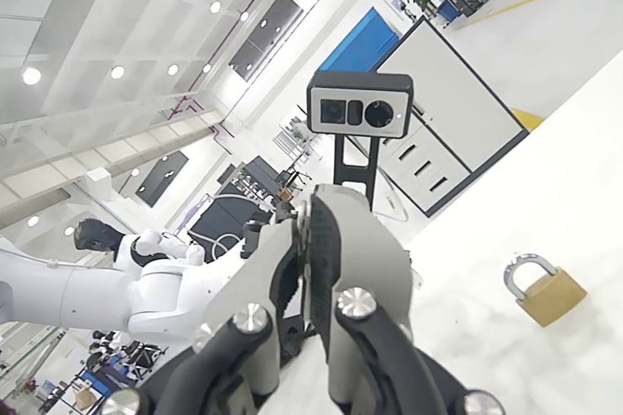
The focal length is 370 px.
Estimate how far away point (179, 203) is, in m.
6.010
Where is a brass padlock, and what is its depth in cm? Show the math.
Position in the image: (549, 297)
Endpoints: (520, 306), (559, 268)
Apparent size = sqrt((559 - 520)**2 + (306 - 268)**2) = 54 px
Real size ~ 4.2 cm
Distance = focal length * real size / apparent size = 370 * 4.2 / 54 = 28.8 cm
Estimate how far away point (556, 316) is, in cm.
29.0
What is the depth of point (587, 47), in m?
2.183
